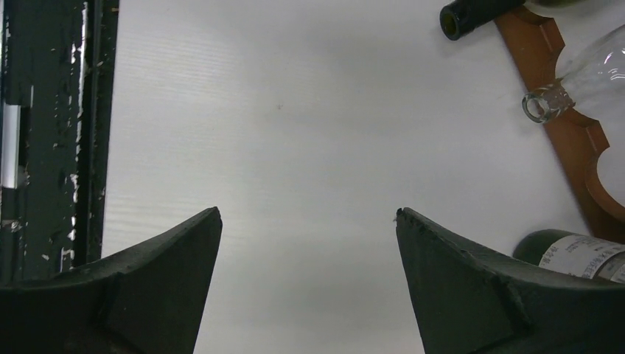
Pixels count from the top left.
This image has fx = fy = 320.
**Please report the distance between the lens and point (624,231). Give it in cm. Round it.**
29 centimeters

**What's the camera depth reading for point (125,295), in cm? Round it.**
7 centimeters

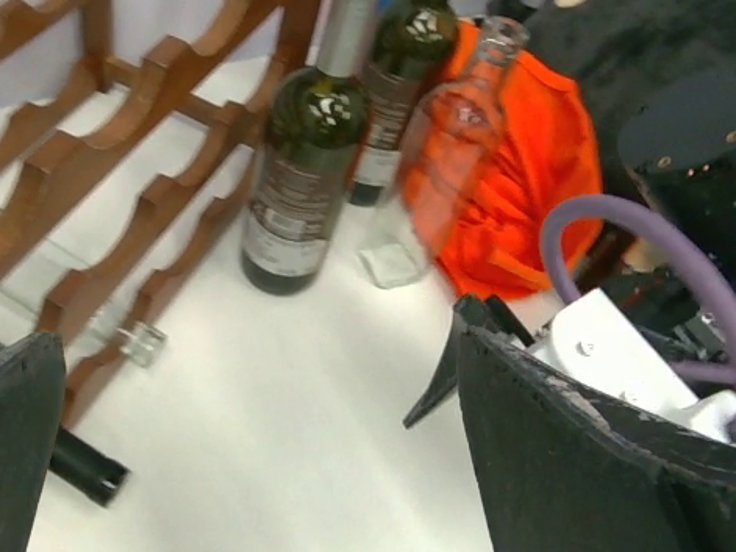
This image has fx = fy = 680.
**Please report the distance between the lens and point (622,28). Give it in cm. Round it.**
65 centimeters

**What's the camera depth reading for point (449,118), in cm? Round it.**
51 centimeters

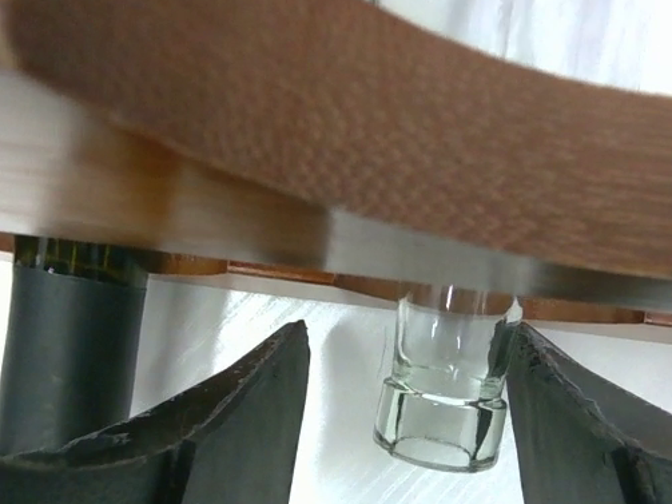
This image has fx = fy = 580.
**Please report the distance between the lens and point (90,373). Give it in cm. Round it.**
14 centimeters

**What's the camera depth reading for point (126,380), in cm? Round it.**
14 centimeters

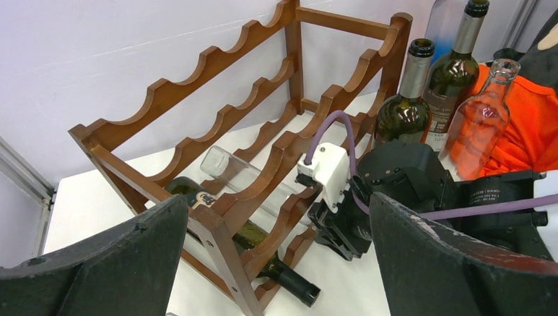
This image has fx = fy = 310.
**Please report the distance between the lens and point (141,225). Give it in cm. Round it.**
10 centimeters

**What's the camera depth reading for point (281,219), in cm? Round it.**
39 centimeters

